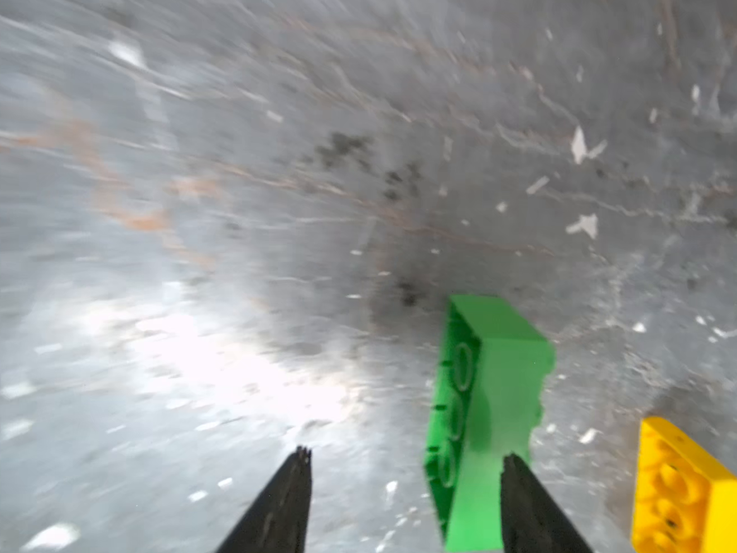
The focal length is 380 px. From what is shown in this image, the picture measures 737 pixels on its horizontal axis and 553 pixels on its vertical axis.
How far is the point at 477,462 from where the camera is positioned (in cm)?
10.3

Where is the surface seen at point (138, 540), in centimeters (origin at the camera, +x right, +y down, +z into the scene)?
(-7.6, 8.3, 14.0)

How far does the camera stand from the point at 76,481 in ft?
0.432

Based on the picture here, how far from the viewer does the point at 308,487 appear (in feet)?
0.303

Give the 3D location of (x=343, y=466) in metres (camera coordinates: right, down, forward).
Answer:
(-0.008, 0.063, 0.138)

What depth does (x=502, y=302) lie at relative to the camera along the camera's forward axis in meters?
0.118

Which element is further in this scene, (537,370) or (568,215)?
(568,215)

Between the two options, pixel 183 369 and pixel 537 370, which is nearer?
pixel 537 370

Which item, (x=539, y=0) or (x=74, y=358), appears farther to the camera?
(x=74, y=358)

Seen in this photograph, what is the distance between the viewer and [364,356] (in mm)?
126

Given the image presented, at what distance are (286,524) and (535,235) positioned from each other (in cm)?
10.0

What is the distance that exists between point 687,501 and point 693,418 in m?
0.033

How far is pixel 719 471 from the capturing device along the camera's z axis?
0.389 feet

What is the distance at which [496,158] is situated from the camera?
0.360ft

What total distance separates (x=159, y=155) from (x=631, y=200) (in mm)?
144

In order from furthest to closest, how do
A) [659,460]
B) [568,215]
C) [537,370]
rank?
[659,460] > [568,215] > [537,370]

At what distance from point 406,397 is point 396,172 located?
71mm

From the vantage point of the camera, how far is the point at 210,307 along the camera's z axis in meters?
0.118

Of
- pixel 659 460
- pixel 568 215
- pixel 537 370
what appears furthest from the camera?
pixel 659 460

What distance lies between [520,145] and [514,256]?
3.3cm

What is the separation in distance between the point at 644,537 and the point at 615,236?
0.128m

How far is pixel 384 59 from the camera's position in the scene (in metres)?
0.100

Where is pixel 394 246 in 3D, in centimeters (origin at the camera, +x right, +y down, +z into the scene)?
(0.9, -0.9, 11.6)
